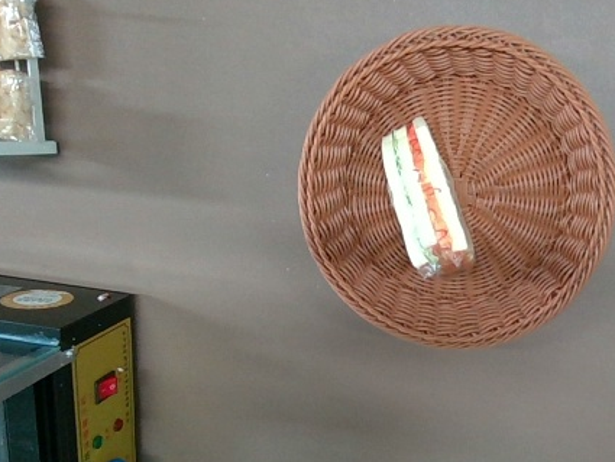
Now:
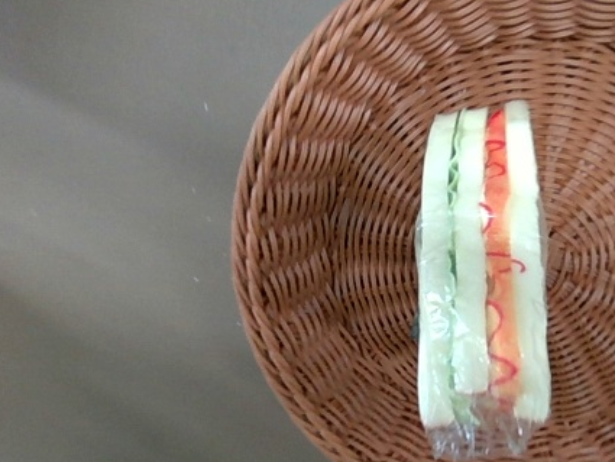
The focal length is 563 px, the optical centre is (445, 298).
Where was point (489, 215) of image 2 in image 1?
[418, 172]
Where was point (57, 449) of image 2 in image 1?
[239, 397]
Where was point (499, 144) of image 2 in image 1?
[415, 140]
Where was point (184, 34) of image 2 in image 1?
[246, 141]
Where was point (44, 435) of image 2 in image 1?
[229, 391]
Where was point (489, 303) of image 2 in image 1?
[429, 209]
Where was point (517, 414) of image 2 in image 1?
[454, 250]
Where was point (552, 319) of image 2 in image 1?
[478, 220]
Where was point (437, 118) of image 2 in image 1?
[384, 137]
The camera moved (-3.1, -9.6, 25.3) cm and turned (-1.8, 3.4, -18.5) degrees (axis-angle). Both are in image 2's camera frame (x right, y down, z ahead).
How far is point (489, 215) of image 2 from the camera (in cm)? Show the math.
Match in image 1: (418, 172)
Lens distortion: small
With the camera's turn undone = (418, 172) rotated by (1.8, -3.4, 18.5) degrees = (429, 146)
Parallax in y = 146 − 215 = -69 px
Pixels from centre = 146 − 298 = -152 px
Depth = (focal length × move down − pixels from centre × move ahead) ÷ parallax = (563 × (-9.6) − (-152) × 25.3) ÷ (-69) = (-5404.8 − (-3845.6)) ÷ (-69) = -1559.2 ÷ (-69) = 22.6 cm
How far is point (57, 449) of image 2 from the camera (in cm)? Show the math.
Match in image 1: (239, 397)
Lens distortion: small
With the camera's turn undone = (239, 397) rotated by (1.8, -3.4, 18.5) degrees = (183, 304)
Parallax in y = 304 − 449 = -145 px
Pixels from centre = 304 − 298 = 6 px
Depth = (focal length × move down − pixels from centre × move ahead) ÷ parallax = (563 × (-9.6) − 6 × 25.3) ÷ (-145) = (-5404.8 − 151.8) ÷ (-145) = -5556.6 ÷ (-145) = 38.3 cm
